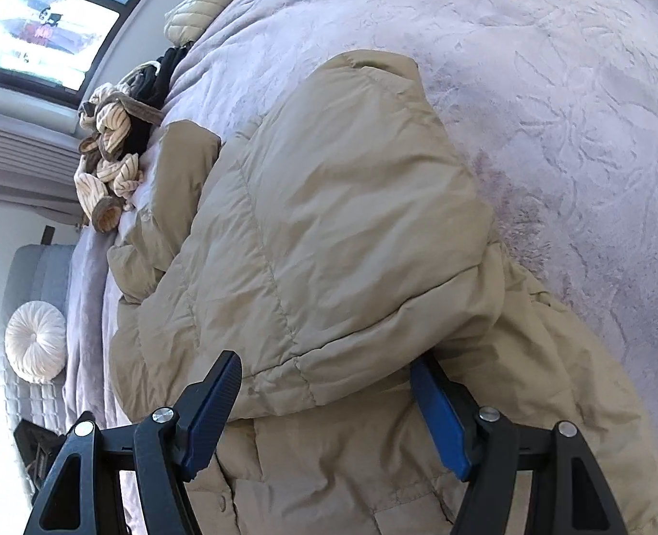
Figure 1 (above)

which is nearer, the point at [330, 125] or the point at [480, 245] point at [480, 245]
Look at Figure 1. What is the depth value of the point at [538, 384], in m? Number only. 0.082
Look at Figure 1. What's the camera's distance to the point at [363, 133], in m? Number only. 0.103
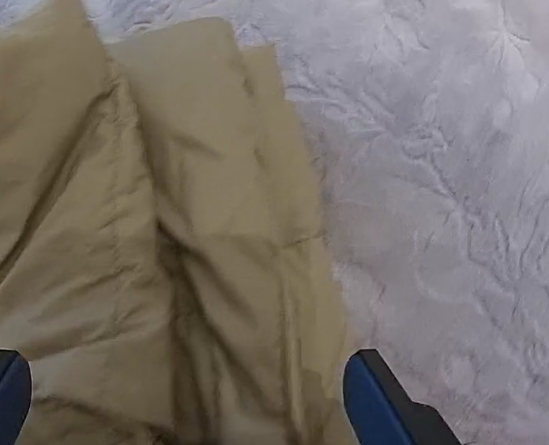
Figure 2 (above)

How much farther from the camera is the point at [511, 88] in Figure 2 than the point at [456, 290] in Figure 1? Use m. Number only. 0.099
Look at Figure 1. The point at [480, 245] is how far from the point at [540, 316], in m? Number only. 0.043
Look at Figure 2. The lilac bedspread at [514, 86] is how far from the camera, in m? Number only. 0.179
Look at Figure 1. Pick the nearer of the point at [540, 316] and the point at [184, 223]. point at [540, 316]
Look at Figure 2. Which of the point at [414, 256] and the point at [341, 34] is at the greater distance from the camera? point at [341, 34]
